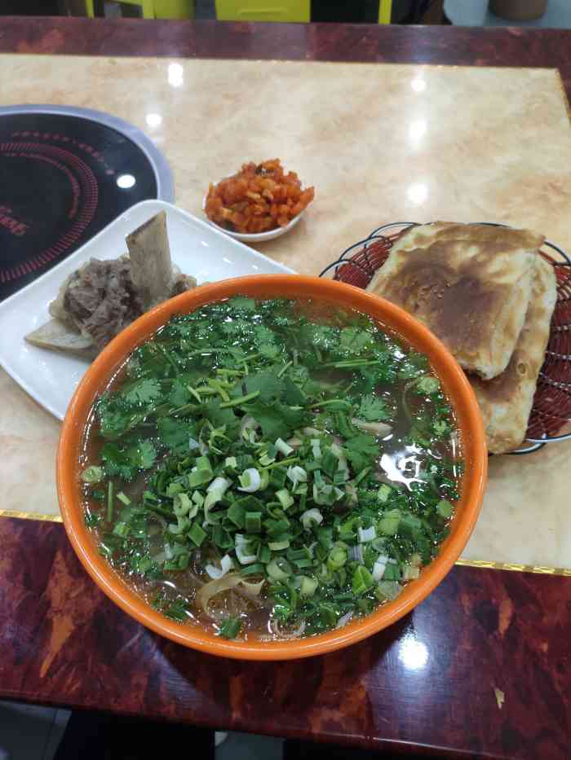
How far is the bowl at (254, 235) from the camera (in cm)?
47.6
